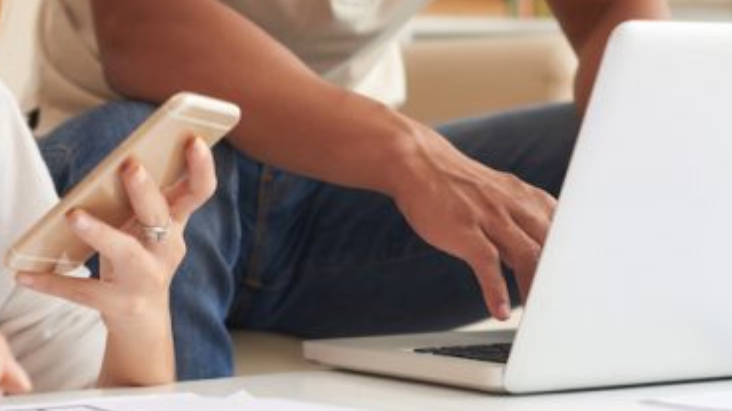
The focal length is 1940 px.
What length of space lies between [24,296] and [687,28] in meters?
0.57

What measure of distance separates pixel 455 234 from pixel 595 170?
1.01ft

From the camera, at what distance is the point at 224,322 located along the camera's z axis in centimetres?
178

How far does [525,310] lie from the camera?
112 cm

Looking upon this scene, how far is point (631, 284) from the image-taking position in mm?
1141

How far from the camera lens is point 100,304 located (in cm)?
122

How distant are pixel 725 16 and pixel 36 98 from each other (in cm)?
217

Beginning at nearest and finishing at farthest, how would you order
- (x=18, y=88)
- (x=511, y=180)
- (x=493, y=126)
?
(x=511, y=180) < (x=493, y=126) < (x=18, y=88)

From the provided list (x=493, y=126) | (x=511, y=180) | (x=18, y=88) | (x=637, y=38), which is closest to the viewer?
(x=637, y=38)

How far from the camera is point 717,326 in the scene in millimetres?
1205

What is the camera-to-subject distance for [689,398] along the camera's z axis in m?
1.15

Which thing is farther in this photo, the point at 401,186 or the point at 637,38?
the point at 401,186

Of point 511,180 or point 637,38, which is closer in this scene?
point 637,38

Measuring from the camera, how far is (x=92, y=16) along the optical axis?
174 cm

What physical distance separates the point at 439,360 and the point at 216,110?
22 centimetres

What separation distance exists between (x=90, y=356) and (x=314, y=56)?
2.02 ft

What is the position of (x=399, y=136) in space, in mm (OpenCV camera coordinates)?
(26, -52, 1470)

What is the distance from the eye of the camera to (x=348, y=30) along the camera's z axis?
1914 millimetres

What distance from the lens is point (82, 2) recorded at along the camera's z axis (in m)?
1.86

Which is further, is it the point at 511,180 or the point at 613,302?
the point at 511,180

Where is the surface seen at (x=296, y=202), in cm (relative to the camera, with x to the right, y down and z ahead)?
(-7, 0, 183)

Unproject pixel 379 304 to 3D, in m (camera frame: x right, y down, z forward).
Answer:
(0.01, 0.09, 1.86)

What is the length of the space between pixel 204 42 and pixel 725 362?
0.57 metres
